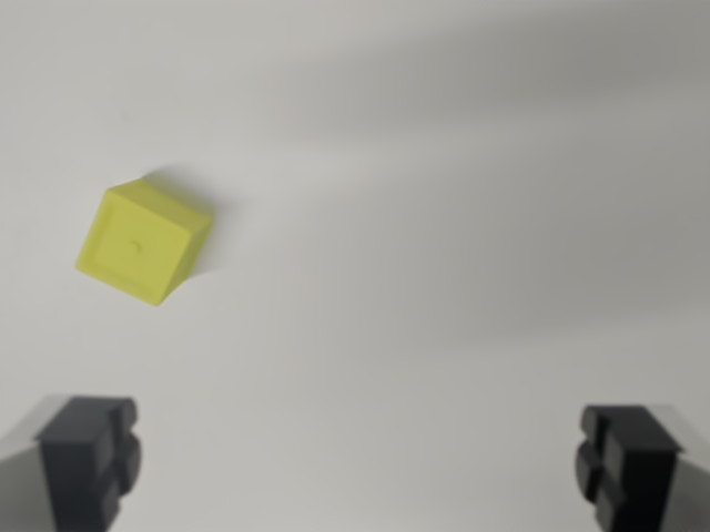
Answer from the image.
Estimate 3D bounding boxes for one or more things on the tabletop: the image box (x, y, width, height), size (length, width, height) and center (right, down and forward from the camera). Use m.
- yellow cube: [77, 178, 136, 127], [0.059, 0.057, 0.053], [-0.129, -0.017, 0.366] m

